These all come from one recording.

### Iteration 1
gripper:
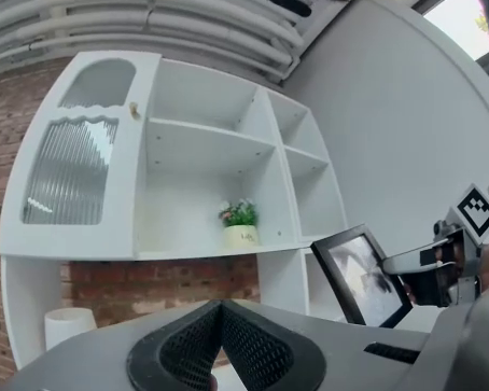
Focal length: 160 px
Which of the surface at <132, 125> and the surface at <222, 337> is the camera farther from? the surface at <132, 125>

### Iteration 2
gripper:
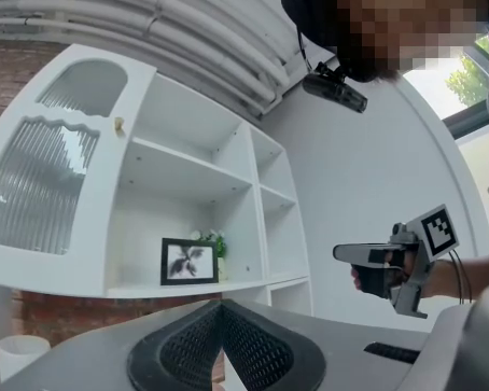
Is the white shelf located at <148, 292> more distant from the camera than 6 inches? yes
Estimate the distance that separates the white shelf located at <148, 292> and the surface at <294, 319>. 10.4 inches
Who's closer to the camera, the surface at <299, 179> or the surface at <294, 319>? the surface at <294, 319>
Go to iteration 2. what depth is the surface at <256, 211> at 20.6 inches
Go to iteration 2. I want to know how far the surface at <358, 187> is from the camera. 35.3 inches
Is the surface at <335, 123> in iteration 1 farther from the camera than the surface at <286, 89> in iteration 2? no
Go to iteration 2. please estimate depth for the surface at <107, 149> 9.6 inches
